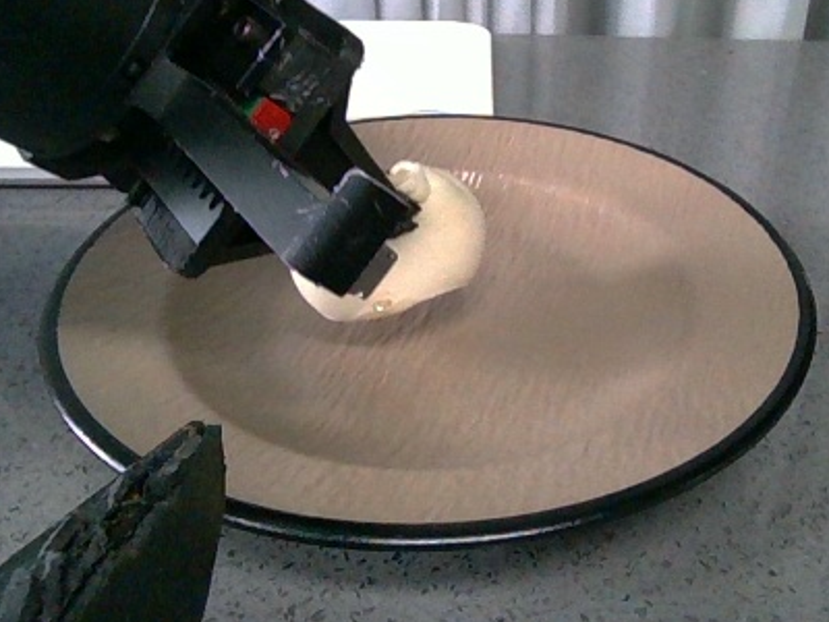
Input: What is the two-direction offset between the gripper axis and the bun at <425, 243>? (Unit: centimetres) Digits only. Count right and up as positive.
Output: (-2.1, -4.1)
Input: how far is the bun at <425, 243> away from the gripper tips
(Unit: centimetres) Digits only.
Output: 13.4
